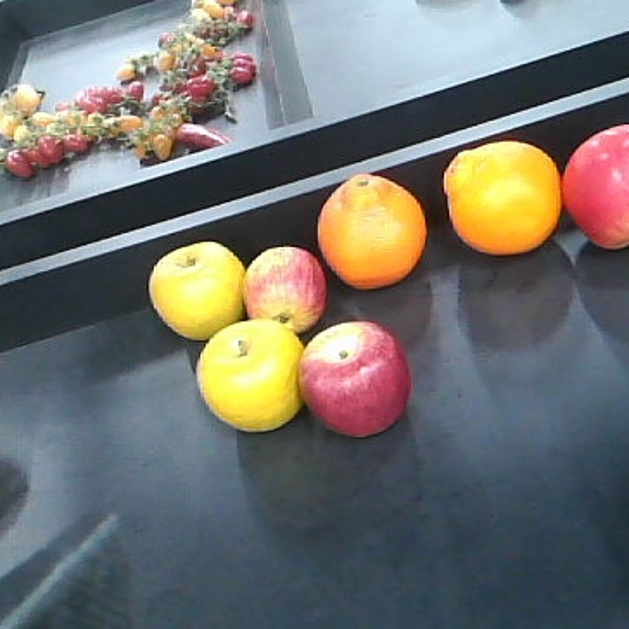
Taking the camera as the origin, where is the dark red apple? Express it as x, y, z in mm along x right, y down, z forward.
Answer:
-29, 10, 573
